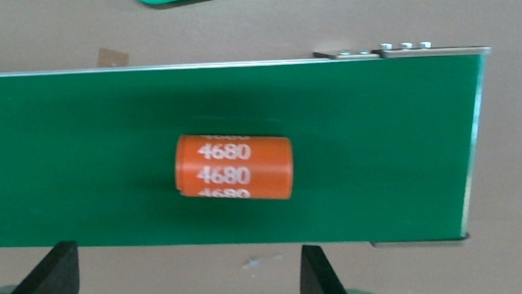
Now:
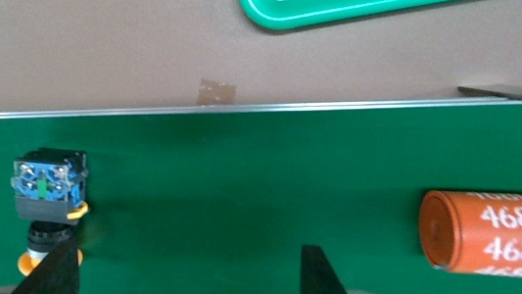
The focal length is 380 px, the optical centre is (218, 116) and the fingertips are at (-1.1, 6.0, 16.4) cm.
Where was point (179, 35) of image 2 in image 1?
[79, 10]
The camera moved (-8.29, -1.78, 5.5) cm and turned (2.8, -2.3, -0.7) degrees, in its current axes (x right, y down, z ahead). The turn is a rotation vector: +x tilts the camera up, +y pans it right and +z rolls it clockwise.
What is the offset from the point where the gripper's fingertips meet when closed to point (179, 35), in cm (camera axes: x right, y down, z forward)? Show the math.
Match in image 1: (79, 10)
Lens distortion: small
Without the rotation = (79, 10) rotated by (-2.8, 2.3, 0.7) degrees = (99, 30)
Parallax in x = 99 - 179 = -80 px
Pixels from centre = 99 - 218 = -119 px
Depth = (focal length × move right - pixels from centre × move ahead) / parallax = (380 × (-8.29) - (-119) × 5.5) / (-80) = (-3150.2 - (-654.5)) / (-80) = -2495.7 / (-80) = 31.2 cm
Right of the camera = (x - centre x) × depth / focal length = (179 - 218) × 31.2 / 380 = -3.2 cm
Down from the camera = (y - centre y) × depth / focal length = (35 - 116) × 31.2 / 380 = -6.7 cm
Offset = (right, down, depth) - fingertips = (-3.2, -6.7, 31.2) - (-1.1, 6.0, 16.4) = (-2.1, -12.7, 14.8) cm
Between the fingers? no
